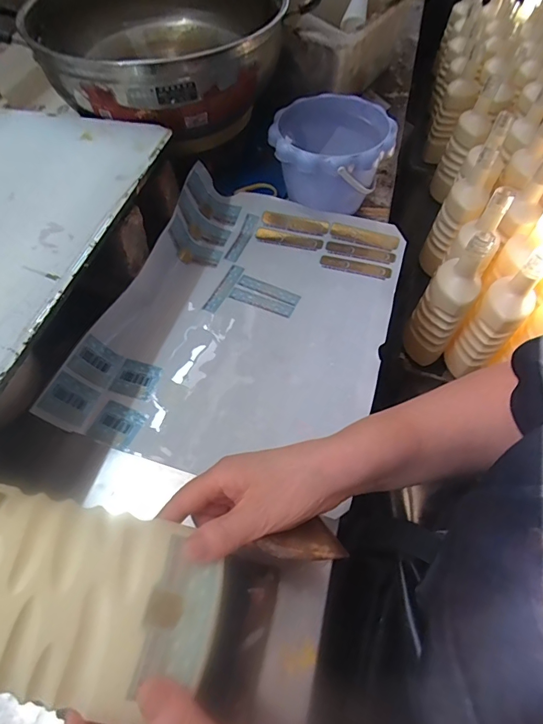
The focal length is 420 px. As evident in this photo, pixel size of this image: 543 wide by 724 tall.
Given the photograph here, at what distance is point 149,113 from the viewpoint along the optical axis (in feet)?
1.590

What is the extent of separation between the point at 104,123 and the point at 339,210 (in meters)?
0.308

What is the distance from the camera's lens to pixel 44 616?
22.5 centimetres

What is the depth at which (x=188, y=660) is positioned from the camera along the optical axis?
0.779 ft

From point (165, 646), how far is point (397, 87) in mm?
954

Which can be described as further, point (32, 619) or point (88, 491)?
point (88, 491)

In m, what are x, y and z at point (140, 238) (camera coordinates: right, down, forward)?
(-0.145, -0.136, 0.460)

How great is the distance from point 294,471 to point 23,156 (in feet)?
1.536

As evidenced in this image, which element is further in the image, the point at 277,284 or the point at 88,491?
the point at 277,284

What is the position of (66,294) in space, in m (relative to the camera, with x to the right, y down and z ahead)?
(-0.184, -0.061, 0.373)

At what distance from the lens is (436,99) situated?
1268mm

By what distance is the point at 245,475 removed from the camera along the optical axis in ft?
0.959

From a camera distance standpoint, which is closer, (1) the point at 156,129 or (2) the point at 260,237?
(1) the point at 156,129

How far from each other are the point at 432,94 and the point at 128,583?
4.992ft

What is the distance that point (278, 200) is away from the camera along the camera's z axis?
0.580 m

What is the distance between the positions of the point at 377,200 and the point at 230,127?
9.27 inches

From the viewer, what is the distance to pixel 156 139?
46.6 centimetres

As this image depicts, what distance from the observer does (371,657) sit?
36.0 cm

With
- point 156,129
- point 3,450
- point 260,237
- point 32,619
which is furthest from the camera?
point 260,237

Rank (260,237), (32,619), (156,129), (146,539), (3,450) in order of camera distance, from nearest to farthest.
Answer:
(32,619) → (146,539) → (3,450) → (156,129) → (260,237)

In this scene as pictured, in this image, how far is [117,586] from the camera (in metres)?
0.242

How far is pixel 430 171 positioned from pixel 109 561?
125.4cm

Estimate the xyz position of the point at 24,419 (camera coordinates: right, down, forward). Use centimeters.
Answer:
(-24.1, 5.6, 40.8)
